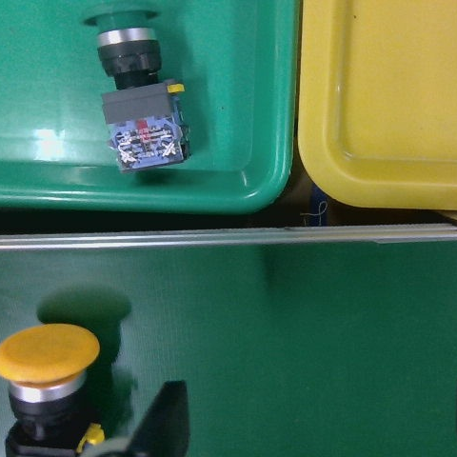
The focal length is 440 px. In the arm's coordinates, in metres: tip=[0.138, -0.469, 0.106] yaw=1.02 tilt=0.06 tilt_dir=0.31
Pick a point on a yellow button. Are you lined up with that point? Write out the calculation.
Yellow button: at (50, 352)
Where the gripper would land: (308, 341)
Offset right in the picture: about -0.107 m
Offset up in the picture: about 0.007 m (measured in the arm's xy plane; from this camera angle, the point appears below the landing spot)
Picture right, in the arm's axes = (cos(yaw), sin(yaw)) = (cos(1.02), sin(1.02)) = (0.523, 0.852)
Picture up, in the arm's axes = (-sin(yaw), cos(yaw)) = (-0.852, 0.523)
Move = offset right * picture right + offset up * picture up = -0.107 * (0.523, 0.852) + 0.007 * (-0.852, 0.523) = (-0.062, -0.088) m
New position = tip + move = (0.138, -0.469) + (-0.062, -0.088) = (0.076, -0.557) m
Length of the move = sqrt((-0.062)^2 + (-0.088)^2) = 0.108 m
Lined up (within 0.02 m)? 0.108 >= 0.02, so no
